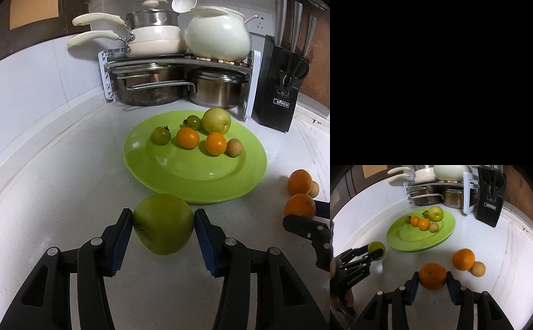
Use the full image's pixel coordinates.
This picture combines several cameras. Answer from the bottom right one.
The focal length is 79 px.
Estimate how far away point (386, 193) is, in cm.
31.2
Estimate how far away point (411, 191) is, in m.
0.302
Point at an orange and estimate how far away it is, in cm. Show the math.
Position in the image: (432, 276)
Edge pixels: (418, 273), (446, 279)
Apparent size = sqrt((446 - 418)^2 + (279 - 273)^2) = 29 px
Physical size: about 3.8 cm
Depth = focal length * physical size / apparent size = 79 * 3.8 / 29 = 10.4 cm
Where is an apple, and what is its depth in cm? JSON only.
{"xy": [374, 245], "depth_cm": 14.2}
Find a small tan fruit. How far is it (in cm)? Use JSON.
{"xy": [478, 269], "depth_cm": 11.2}
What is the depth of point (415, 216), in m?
0.226
